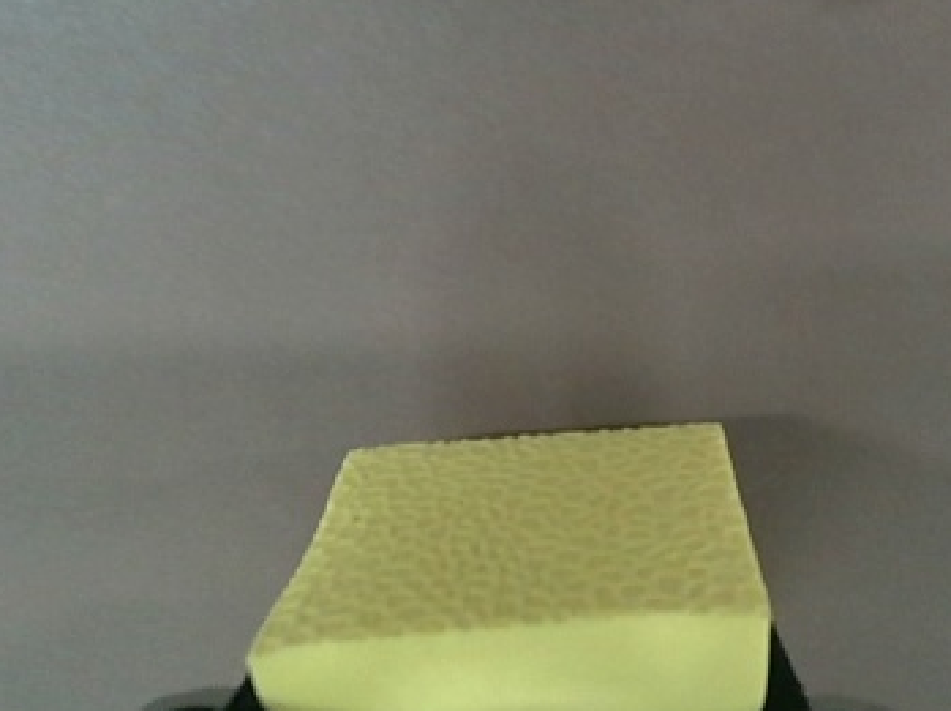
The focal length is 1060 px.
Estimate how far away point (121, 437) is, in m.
0.19
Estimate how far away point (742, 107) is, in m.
0.18
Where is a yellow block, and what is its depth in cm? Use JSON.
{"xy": [513, 649], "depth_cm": 11.4}
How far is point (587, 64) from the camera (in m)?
0.18
